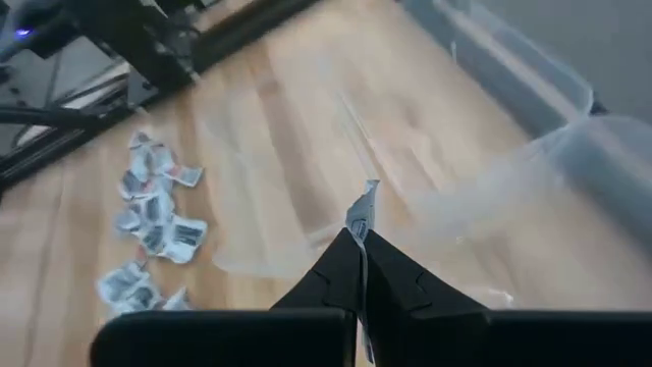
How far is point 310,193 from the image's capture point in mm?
348

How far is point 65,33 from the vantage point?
41.7cm

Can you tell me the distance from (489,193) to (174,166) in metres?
0.382

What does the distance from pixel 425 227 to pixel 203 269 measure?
0.232m

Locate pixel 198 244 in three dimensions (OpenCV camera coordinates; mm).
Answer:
(-142, 66, 367)

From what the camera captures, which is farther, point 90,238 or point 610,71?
point 90,238

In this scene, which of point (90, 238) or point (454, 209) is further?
point (90, 238)

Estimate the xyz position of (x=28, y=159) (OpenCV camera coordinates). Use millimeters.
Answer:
(-523, -45, 575)

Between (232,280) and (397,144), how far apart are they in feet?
0.710

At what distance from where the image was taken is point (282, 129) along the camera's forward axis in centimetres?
40.8

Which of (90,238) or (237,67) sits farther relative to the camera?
(237,67)

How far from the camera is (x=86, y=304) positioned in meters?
0.387

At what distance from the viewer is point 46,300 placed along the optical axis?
416mm

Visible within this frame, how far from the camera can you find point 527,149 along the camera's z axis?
28.4 centimetres

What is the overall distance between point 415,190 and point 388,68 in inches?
6.59

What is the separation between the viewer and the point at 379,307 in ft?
0.256

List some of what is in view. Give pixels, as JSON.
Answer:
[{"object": "single small packet", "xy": [361, 212]}]

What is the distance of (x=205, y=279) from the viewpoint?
0.344 meters
